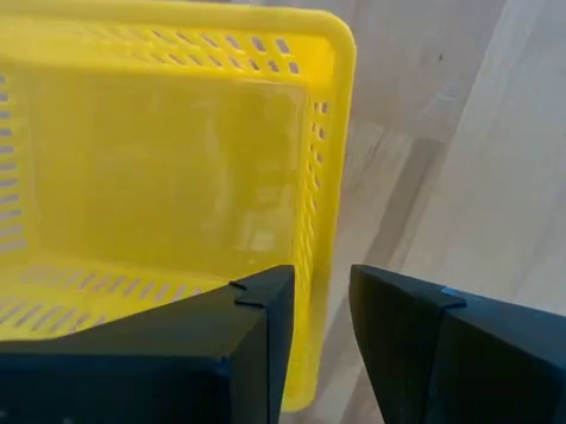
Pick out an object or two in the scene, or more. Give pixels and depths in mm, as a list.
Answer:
- yellow basket (119,177): 165 mm

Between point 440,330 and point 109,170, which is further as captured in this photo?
point 109,170

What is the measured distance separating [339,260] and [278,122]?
0.205 feet

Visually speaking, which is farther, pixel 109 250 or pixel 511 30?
pixel 109 250

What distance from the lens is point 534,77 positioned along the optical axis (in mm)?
131

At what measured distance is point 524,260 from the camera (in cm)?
14.9

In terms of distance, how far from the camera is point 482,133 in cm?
13.9

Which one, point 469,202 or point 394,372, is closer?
point 394,372

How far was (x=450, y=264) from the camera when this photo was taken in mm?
155

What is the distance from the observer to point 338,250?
6.39 inches

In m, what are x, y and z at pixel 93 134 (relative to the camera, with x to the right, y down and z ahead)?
(-0.079, -0.032, 0.162)

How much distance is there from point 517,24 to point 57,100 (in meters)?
0.18

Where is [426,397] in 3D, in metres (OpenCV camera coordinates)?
(0.025, 0.033, 0.066)

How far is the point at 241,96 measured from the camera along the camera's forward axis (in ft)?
0.48

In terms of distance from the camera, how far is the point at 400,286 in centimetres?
7.5

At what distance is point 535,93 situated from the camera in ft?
0.43

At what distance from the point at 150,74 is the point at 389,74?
91 millimetres

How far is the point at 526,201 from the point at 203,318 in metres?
0.14
